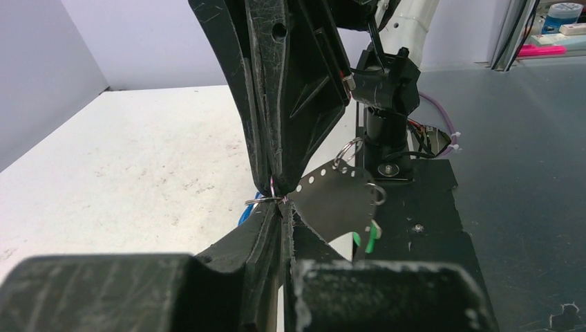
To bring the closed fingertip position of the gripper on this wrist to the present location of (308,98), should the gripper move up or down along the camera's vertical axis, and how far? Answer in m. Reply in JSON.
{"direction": "up", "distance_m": 0.056}

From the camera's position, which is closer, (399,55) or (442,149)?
(399,55)

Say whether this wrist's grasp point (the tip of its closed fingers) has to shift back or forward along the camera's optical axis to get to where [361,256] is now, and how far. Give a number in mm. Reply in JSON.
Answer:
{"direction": "forward", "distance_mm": 203}

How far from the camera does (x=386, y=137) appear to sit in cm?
45.6

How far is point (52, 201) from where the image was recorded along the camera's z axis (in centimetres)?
50.7

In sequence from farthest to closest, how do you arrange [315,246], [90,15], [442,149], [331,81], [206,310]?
[90,15], [442,149], [331,81], [315,246], [206,310]

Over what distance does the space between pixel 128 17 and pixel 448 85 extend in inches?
30.40

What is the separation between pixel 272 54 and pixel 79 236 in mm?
448

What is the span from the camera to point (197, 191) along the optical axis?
47.6cm

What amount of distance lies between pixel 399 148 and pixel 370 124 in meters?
0.060

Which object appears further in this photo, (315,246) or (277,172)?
(277,172)

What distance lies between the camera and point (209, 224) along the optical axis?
0.421m

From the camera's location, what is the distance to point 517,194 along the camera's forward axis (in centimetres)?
38.6

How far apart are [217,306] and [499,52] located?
2.550 feet

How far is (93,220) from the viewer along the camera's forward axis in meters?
0.459

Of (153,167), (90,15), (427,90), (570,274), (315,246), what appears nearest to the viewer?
(315,246)

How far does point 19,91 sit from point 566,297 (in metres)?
0.994

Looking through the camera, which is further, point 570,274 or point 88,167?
point 88,167

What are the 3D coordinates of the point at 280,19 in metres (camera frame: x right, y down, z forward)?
(-0.005, -0.073, 0.145)

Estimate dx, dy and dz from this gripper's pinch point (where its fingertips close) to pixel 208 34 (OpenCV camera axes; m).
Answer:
(-0.042, -0.093, 0.018)

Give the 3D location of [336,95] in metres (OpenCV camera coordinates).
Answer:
(0.028, -0.046, 0.186)

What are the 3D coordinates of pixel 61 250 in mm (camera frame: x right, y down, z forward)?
(-329, 115, 423)

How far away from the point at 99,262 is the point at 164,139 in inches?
24.56

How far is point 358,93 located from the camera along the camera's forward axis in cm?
42.0

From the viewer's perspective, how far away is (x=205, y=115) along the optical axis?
0.654m

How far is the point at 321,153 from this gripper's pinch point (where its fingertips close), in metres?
0.361

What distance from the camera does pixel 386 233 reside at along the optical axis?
371mm
